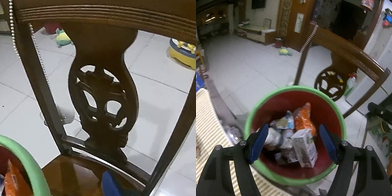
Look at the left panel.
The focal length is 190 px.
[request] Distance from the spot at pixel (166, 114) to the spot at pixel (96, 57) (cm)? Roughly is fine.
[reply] 99 cm.
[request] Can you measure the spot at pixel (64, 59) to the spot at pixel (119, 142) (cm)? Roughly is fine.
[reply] 144 cm.
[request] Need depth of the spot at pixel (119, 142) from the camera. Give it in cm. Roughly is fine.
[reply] 45 cm.
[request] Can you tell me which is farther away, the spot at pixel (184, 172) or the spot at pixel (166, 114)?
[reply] The spot at pixel (166, 114).
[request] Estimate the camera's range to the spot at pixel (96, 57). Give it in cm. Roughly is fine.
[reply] 34 cm.
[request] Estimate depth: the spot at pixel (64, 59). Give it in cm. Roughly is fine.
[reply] 176 cm.
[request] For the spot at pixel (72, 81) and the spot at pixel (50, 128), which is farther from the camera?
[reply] The spot at pixel (50, 128).
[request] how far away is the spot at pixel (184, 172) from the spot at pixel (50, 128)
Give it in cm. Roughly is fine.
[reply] 79 cm.
